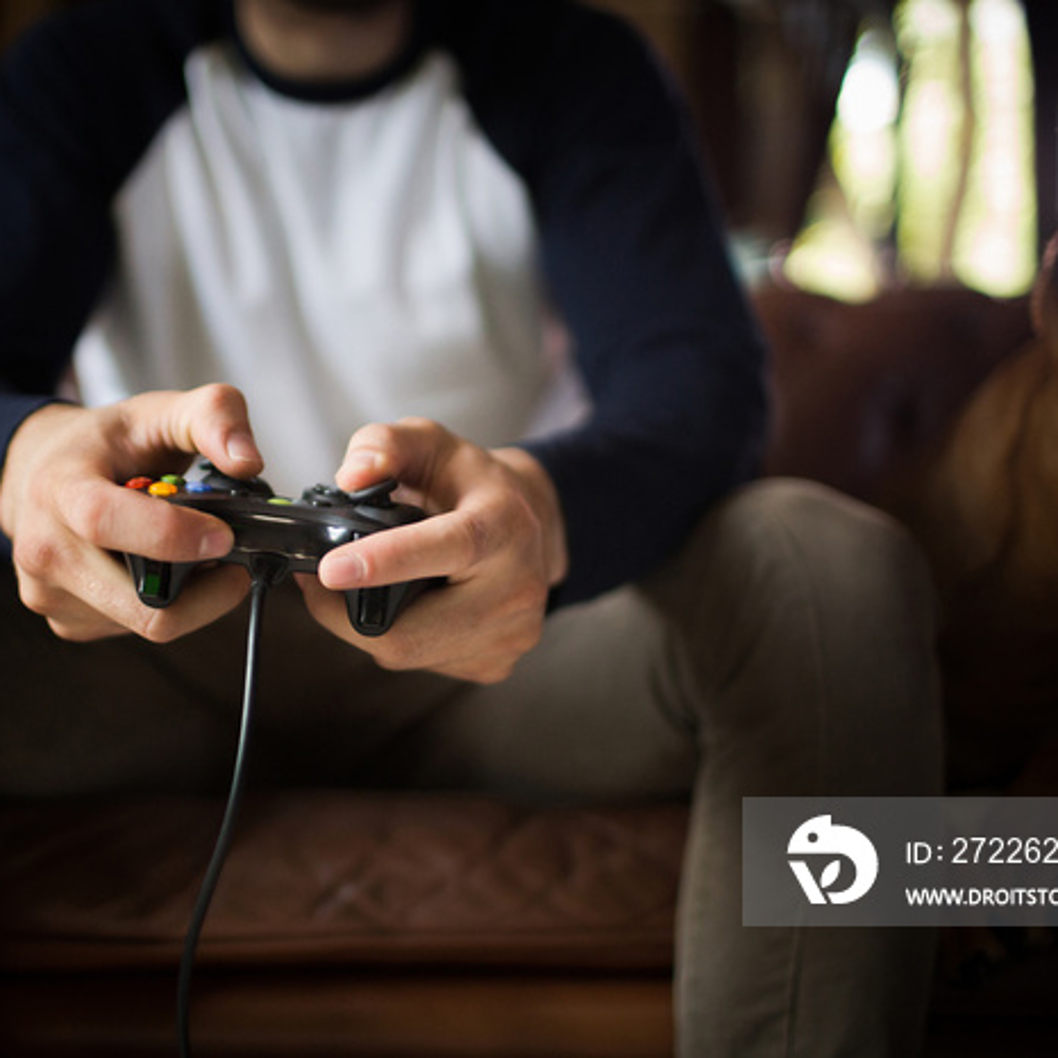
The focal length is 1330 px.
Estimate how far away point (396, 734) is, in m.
0.878
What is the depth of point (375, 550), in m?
0.579
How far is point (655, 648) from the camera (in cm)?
79.7
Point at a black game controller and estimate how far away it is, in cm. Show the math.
Pixel: (282, 534)
Edges: (126, 486), (432, 582)
Apparent size = √((432 - 126)² + (582 - 486)²) = 321 px
Physical size ≈ 14.4 cm
Distance from the camera = focal length · physical size / apparent size = 1330 · 14.4 / 321 = 59.7 cm
